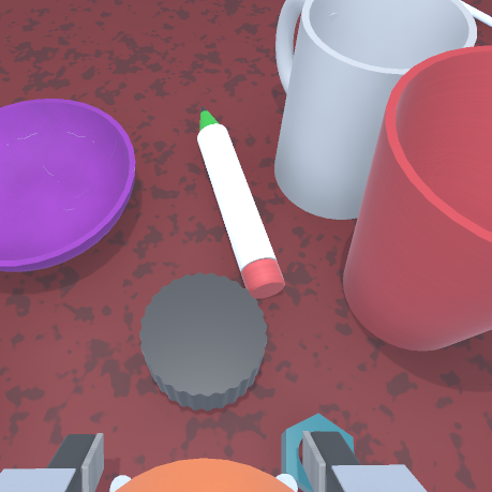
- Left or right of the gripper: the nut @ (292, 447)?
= right
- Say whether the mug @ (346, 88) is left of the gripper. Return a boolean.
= false
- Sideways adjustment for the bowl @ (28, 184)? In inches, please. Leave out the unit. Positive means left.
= 3.9
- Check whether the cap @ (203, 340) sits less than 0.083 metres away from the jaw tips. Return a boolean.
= true
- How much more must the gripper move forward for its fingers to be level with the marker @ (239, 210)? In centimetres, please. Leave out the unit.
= 7.8
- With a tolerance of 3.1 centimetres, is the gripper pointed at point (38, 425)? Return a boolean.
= false
